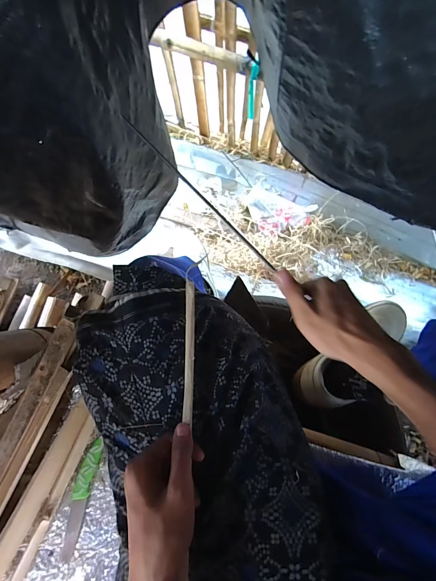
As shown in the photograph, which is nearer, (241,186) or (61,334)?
(61,334)

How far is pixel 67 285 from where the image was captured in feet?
3.546

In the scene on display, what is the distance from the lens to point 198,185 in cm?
108.2

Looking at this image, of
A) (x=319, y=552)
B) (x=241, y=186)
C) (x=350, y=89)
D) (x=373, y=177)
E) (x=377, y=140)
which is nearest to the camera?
(x=319, y=552)

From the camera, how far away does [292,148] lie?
0.574 m

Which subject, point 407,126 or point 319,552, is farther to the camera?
point 407,126

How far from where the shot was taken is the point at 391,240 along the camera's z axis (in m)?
1.033

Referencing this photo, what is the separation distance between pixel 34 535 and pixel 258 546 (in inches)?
12.98

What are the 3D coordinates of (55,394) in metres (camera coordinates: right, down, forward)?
(-0.232, 0.148, 0.424)

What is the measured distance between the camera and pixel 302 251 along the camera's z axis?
1.001 metres

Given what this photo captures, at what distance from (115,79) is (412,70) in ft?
1.218

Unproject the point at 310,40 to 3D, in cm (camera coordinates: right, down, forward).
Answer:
(10.9, -29.6, 35.2)

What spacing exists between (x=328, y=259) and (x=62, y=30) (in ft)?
3.065

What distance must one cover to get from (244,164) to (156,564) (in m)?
1.038

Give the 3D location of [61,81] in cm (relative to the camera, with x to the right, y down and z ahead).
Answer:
(-16.9, -22.6, 32.3)

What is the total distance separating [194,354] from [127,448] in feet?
0.400

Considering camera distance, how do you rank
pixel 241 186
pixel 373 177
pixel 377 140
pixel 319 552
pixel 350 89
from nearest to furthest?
pixel 319 552, pixel 350 89, pixel 377 140, pixel 373 177, pixel 241 186

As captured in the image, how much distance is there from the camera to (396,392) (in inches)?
10.44

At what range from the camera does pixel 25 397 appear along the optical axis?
42.1 centimetres

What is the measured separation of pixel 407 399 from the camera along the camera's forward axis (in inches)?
10.19

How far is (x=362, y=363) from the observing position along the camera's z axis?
0.918ft

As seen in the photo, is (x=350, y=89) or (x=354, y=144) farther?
(x=354, y=144)

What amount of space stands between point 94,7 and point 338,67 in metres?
0.304
